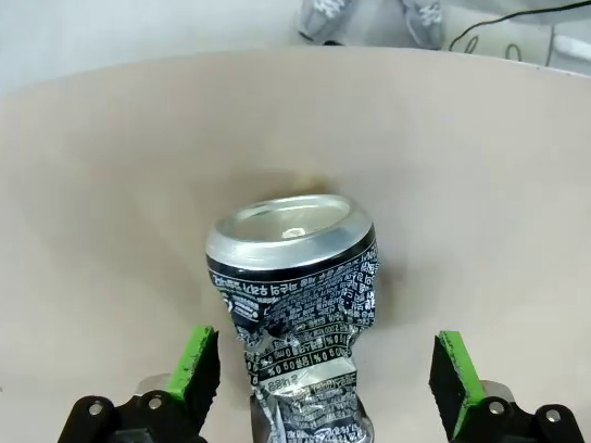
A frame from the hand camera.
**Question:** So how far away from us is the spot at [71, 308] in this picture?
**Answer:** 0.147 meters.

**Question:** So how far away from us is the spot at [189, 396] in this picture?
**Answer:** 0.107 meters.

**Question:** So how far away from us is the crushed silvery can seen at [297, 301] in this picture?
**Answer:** 0.112 meters.

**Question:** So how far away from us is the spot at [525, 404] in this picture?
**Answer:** 0.201 meters.

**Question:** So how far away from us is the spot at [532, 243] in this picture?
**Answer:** 0.162 meters.

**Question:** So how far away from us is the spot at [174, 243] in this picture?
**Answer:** 0.144 meters.

